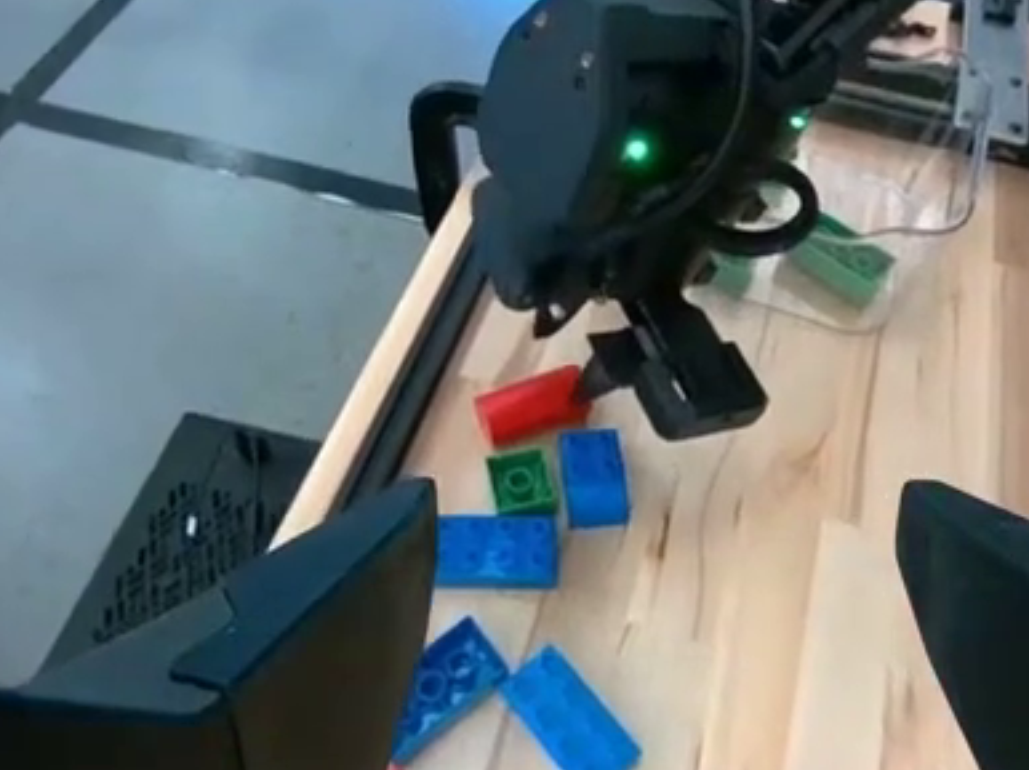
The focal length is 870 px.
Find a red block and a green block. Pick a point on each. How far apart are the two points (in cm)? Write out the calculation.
Red block: pixel (534, 406), depth ≈ 46.9 cm
Green block: pixel (521, 483), depth ≈ 45.5 cm
Difference across the image ≈ 4.0 cm
Depth difference = 46.9 - 45.5 = 1.4 cm
Distance = √(difference across the image² + depth difference²) = √(4.0² + 1.4²) = 4.2 cm
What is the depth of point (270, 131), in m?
1.791
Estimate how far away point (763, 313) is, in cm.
54.3
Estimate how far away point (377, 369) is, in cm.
49.5
